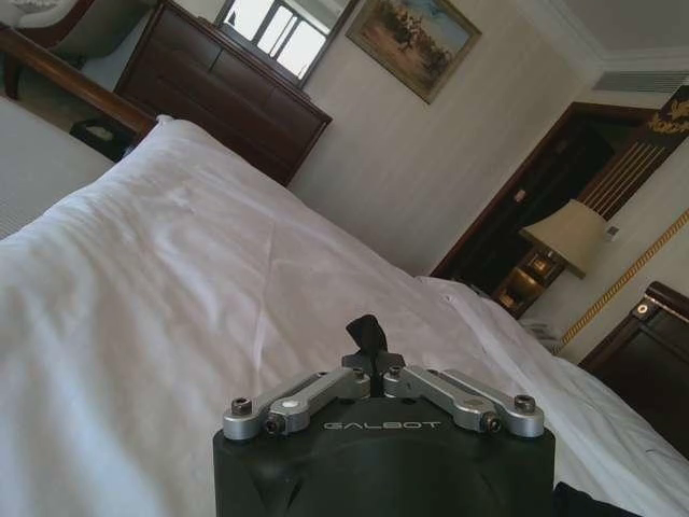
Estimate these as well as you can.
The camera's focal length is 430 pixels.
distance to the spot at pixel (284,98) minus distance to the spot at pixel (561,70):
-2 feet.
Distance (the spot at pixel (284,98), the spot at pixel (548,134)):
7 feet.
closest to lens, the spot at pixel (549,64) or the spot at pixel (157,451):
The spot at pixel (157,451).
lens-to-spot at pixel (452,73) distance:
10 feet.
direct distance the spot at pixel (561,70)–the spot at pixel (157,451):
13 feet.
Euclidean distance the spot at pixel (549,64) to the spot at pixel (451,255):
5 feet.
